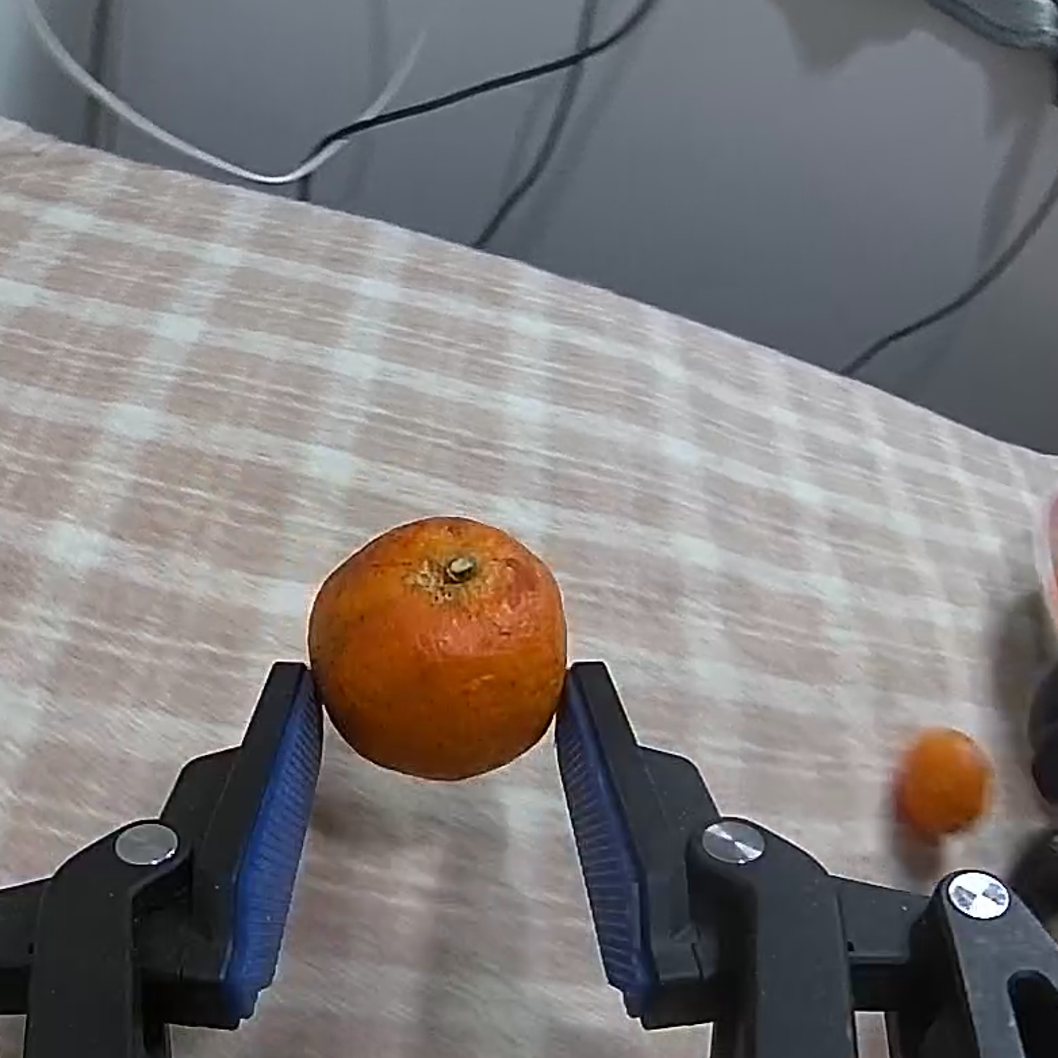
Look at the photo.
Look at the tangerine: is the checked pink cloth @ (133, 384) to its left or its right in the photo? -> left
The tangerine is fixed. To meet it, should the checked pink cloth @ (133, 384) go farther from the camera or closer to the camera? Reply with one of those two words. -> closer
If someone slid the tangerine over to the checked pink cloth @ (133, 384), would it travel up or down in the frame? -> up
